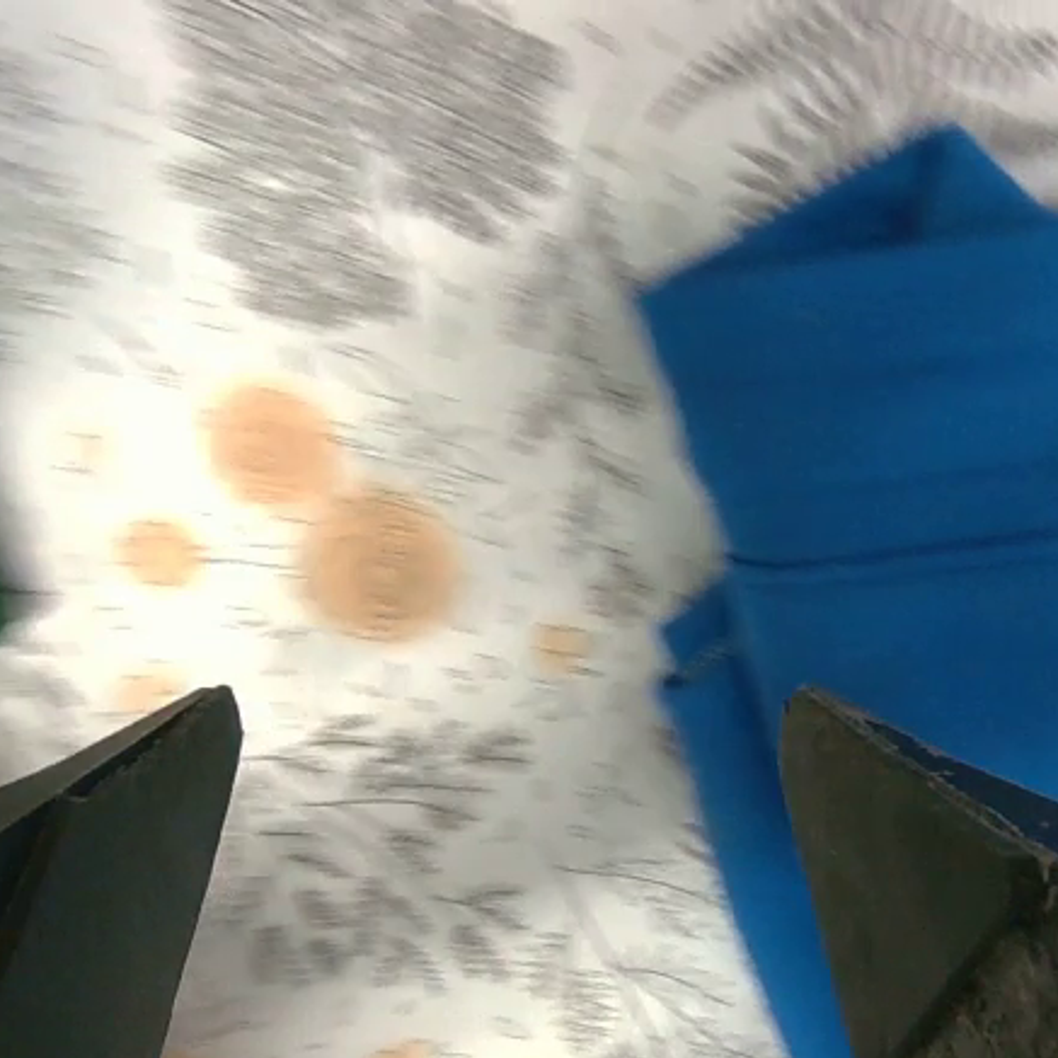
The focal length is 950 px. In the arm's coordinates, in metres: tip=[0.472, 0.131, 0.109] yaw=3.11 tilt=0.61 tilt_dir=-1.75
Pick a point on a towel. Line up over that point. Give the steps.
Towel: at (976, 412)
Going straight down, the gripper lands at: (468, 561)
Error right in the image ~ 0.108 m
Error up in the image ~ 0.040 m
Image right, in the arm's axes = (cos(yaw), sin(yaw)) = (cos(3.11), sin(3.11)) = (-1.000, 0.032)
Image up, in the arm's axes = (-sin(yaw), cos(yaw)) = (-0.032, -1.000)
Move = error right * image right + error up * image up = 0.108 * (-1.000, 0.032) + 0.040 * (-0.032, -1.000) = (-0.109, -0.037) m
Goal = tip + move = (0.472, 0.131) + (-0.109, -0.037) = (0.363, 0.094) m
Distance to move = sqrt((-0.109)**2 + (-0.037)**2) = 0.115 m
Lined up to begin with (within 0.02 m)? 0.115 >= 0.02, so no
